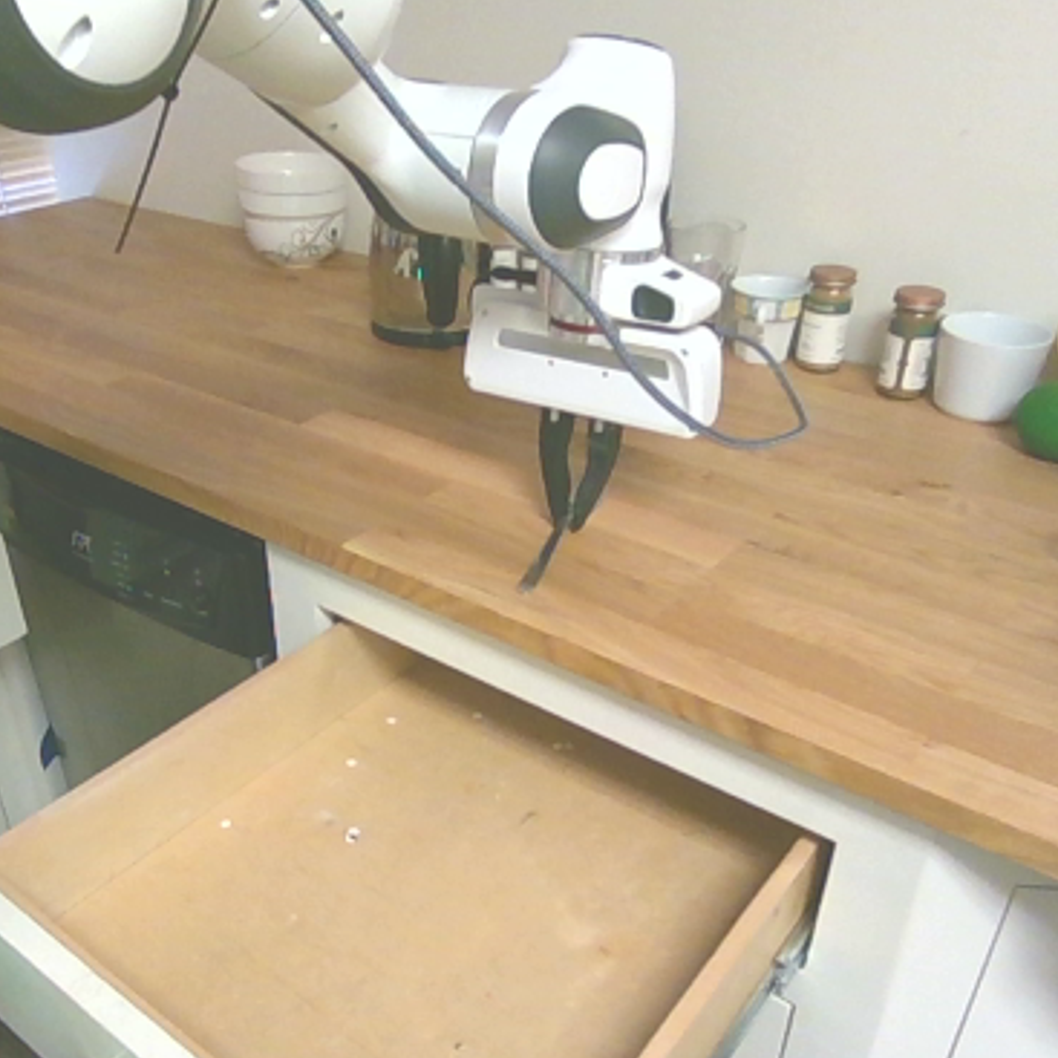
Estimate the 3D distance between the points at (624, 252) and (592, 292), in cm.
3.3
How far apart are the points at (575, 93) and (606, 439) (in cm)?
25.1
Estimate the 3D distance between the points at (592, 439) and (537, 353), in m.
0.077
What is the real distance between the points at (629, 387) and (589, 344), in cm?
4.4
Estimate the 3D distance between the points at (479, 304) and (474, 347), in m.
0.033
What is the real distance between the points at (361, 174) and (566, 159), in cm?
14.3
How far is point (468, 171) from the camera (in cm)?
69.1
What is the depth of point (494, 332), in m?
0.856
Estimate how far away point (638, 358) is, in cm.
79.9
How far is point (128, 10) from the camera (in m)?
0.357
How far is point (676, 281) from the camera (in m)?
0.772
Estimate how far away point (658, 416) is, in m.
0.803
